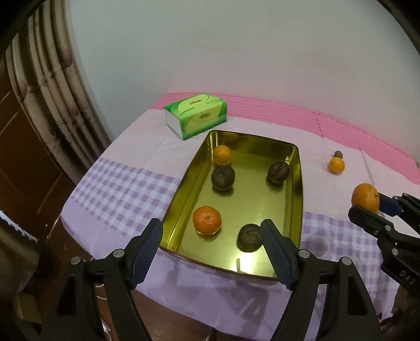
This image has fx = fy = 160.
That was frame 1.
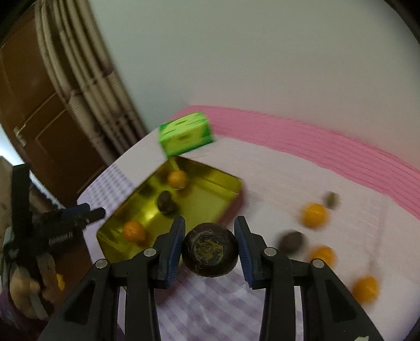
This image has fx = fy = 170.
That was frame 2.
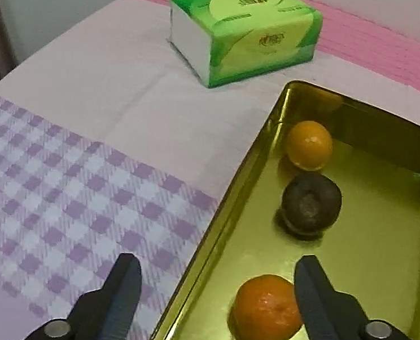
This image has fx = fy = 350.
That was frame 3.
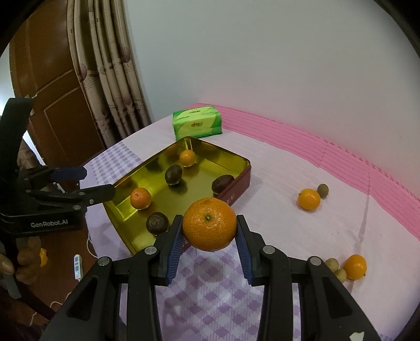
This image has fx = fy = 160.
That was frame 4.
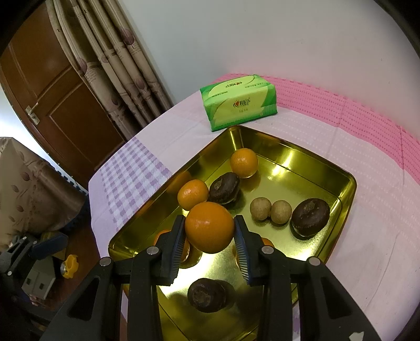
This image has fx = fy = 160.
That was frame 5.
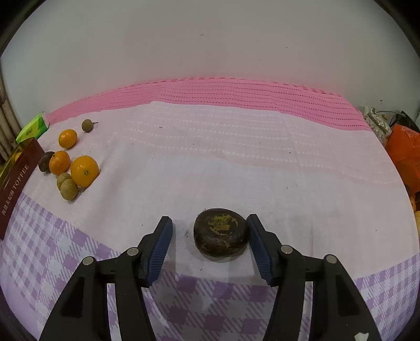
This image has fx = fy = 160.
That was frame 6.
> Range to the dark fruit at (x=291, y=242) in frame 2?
17.6 cm.
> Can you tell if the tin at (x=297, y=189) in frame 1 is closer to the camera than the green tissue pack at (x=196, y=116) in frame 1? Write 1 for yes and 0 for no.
1
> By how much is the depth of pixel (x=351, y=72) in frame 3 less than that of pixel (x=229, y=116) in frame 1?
6.6 cm.
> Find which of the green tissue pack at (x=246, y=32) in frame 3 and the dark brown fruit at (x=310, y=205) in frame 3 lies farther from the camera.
The green tissue pack.
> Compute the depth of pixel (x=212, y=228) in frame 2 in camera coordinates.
10.0 cm.
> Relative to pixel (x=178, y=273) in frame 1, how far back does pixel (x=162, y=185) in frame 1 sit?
9.7 cm.
